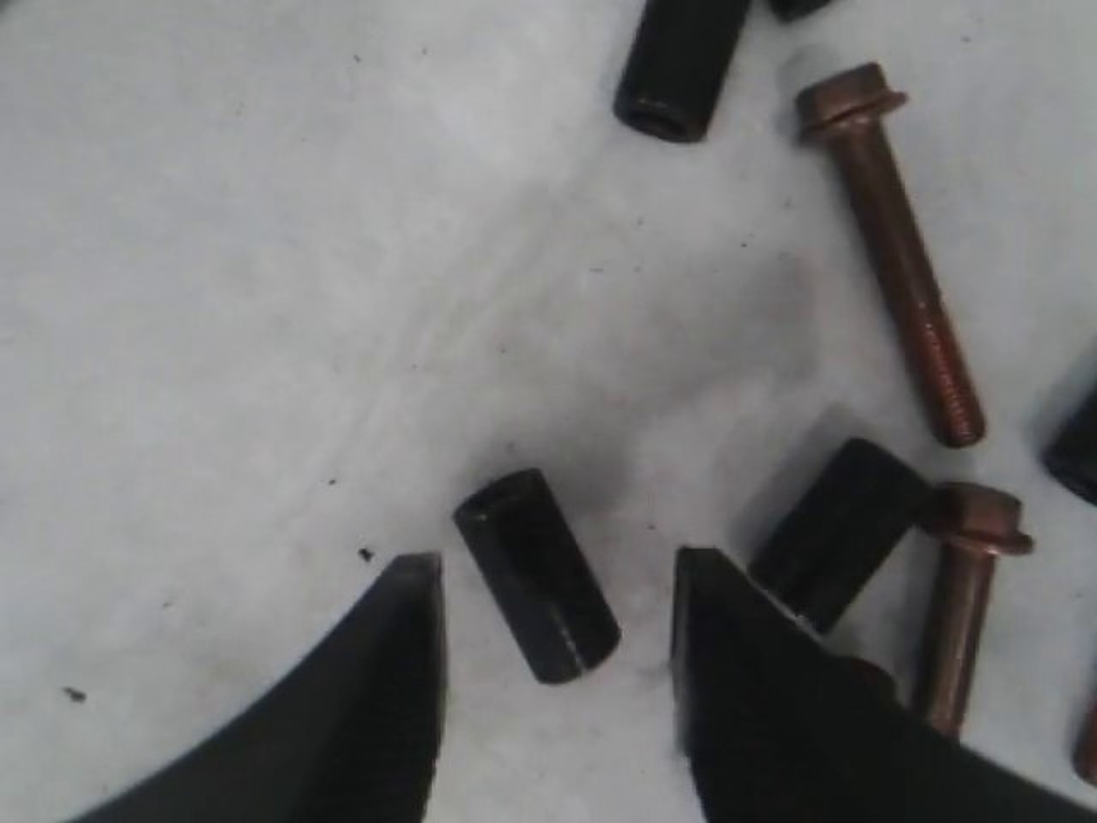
Give me a length estimate for the black sleeve.
[1] 2.0 centimetres [2] 5.8 centimetres [3] 3.4 centimetres
[3]
How far into the scene is the copper bolt, counting from the camera?
[1] 14.6 centimetres [2] 51.4 centimetres [3] 27.4 centimetres [4] 7.8 centimetres
[1]
How wide is the black sleeve from the gripper's point of view?
[1] 1.6 centimetres [2] 2.7 centimetres
[1]
Please estimate how far the copper bolt at pixel column 895, row 275 lies from the black sleeve at pixel column 537, row 576.
[1] 7.9 centimetres [2] 22.8 centimetres [3] 16.0 centimetres [4] 11.3 centimetres
[1]
